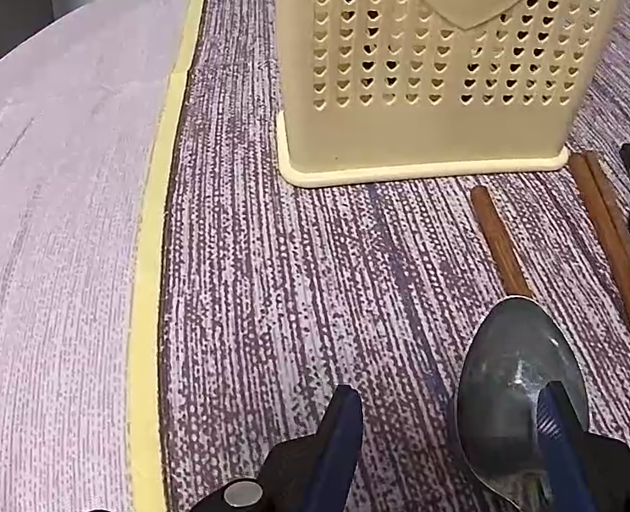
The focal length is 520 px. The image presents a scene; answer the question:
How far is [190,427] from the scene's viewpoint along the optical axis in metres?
0.15

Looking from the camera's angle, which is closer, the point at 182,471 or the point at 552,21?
the point at 182,471

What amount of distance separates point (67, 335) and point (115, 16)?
0.948 ft

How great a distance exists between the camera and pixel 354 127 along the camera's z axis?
0.645 ft

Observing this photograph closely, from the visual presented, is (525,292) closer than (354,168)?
Yes

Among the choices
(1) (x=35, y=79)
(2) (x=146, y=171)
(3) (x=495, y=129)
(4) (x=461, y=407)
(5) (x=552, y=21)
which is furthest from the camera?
(1) (x=35, y=79)

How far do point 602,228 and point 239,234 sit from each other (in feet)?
0.47

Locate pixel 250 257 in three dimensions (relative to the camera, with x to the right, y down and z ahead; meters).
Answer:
(-0.024, 0.001, 0.189)

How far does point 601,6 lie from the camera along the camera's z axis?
15.6 cm

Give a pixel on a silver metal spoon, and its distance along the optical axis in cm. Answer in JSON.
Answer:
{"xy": [513, 387], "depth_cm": 12.2}

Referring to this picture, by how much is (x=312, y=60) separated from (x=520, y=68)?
0.261ft

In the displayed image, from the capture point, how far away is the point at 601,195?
0.20 meters

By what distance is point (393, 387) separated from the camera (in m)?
0.15

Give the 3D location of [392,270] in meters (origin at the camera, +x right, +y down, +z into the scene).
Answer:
(0.027, 0.005, 0.182)

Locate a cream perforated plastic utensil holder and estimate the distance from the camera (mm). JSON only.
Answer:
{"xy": [454, 6], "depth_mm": 157}

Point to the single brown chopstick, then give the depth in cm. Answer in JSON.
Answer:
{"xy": [496, 239], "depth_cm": 18.7}

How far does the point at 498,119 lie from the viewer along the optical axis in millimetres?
197

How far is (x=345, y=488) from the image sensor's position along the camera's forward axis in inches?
3.71

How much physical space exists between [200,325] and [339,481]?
0.09 m

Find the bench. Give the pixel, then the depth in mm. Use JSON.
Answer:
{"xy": [327, 285], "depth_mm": 179}

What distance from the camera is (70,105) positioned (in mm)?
272
